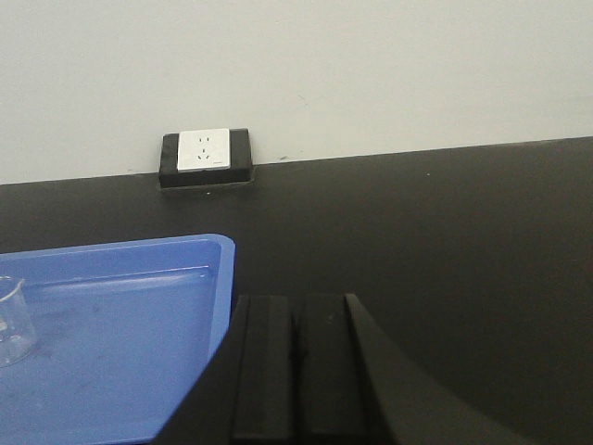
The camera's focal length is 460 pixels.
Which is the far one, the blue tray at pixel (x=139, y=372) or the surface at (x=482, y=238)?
The surface at (x=482, y=238).
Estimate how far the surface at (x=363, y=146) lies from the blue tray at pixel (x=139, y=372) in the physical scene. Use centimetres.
57.4 centimetres.
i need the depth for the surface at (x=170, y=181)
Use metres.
0.742 metres.
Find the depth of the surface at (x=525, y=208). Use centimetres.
58.4 centimetres.
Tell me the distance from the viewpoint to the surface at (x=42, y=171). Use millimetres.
818 millimetres.
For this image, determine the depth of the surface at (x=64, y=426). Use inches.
12.8 inches.
